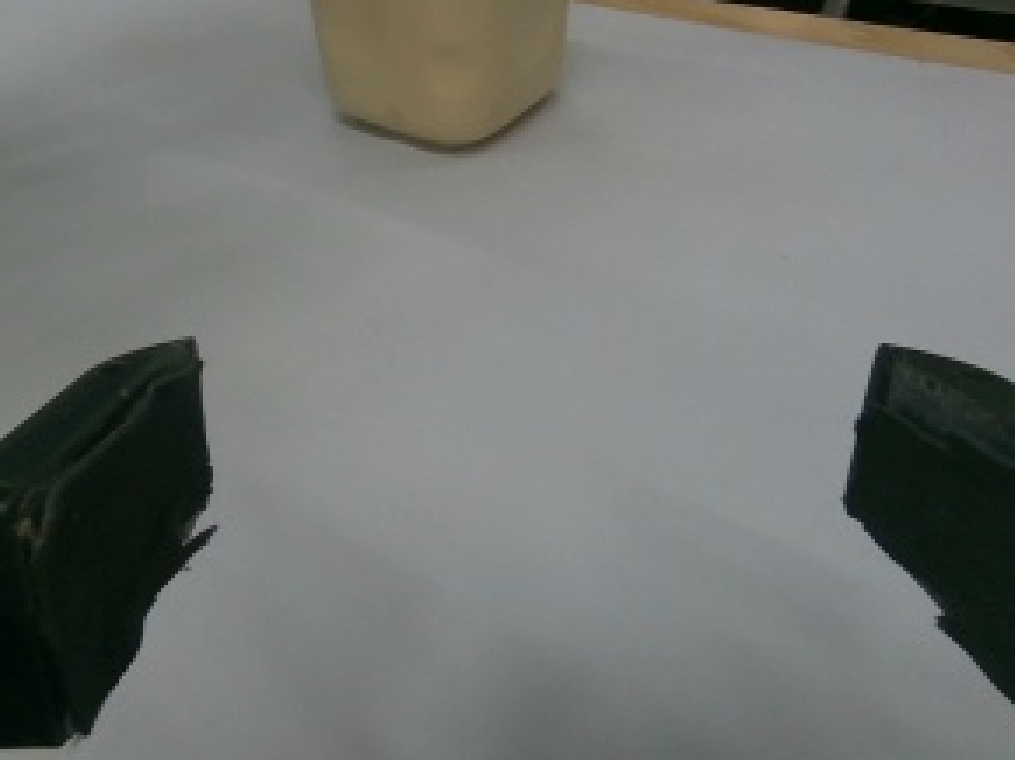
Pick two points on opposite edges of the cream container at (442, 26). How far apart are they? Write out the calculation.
Actual size ≈ 9.9 cm
Edges: (316, 35), (565, 35)
Apparent size = 565 - 316 = 249 px
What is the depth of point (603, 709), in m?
0.141
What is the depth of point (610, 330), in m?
0.218
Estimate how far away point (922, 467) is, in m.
0.079
